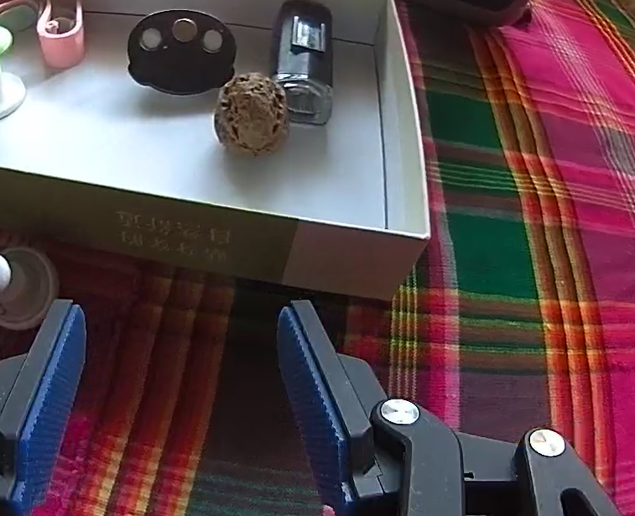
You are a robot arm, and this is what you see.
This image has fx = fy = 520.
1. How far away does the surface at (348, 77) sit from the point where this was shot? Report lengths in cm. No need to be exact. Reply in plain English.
From the lens, the surface at (348, 77) is about 23 cm away.
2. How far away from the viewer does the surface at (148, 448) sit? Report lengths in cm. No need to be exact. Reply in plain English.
The surface at (148, 448) has a depth from the camera of 13 cm.
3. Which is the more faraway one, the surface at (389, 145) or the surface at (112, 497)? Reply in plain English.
Of the surface at (389, 145) and the surface at (112, 497), the more distant from the viewpoint is the surface at (389, 145).
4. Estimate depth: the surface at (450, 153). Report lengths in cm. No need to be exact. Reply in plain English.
The surface at (450, 153) appears at a camera distance of 22 cm.
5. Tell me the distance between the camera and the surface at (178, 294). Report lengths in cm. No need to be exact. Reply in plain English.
From the viewpoint of this photo, the surface at (178, 294) is 16 cm away.
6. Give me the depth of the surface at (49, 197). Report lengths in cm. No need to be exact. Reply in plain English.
From the lens, the surface at (49, 197) is about 13 cm away.
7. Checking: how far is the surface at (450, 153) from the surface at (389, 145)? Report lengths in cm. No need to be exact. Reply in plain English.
A straight line from the surface at (450, 153) to the surface at (389, 145) would be 3 cm long.
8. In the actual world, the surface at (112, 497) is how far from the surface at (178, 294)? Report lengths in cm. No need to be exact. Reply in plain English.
The surface at (178, 294) lies at a distance from the surface at (112, 497) of about 7 cm.
